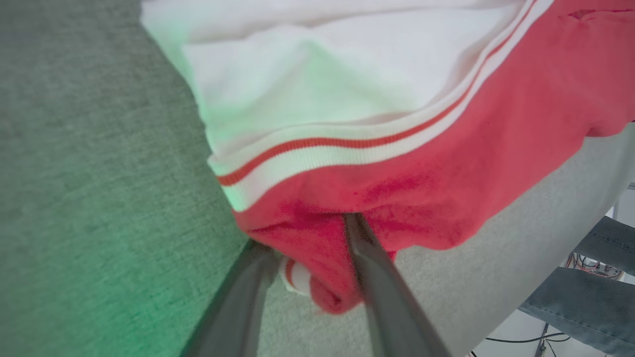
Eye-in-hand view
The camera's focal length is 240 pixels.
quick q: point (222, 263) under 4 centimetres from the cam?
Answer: no
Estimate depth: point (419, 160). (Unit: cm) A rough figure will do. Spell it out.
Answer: eleven centimetres
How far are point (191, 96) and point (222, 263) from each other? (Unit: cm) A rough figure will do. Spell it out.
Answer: six centimetres
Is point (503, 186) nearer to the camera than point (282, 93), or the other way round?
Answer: point (282, 93)
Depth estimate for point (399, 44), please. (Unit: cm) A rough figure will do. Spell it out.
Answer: nine centimetres
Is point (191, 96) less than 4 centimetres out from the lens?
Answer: no
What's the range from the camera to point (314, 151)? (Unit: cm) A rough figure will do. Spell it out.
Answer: nine centimetres
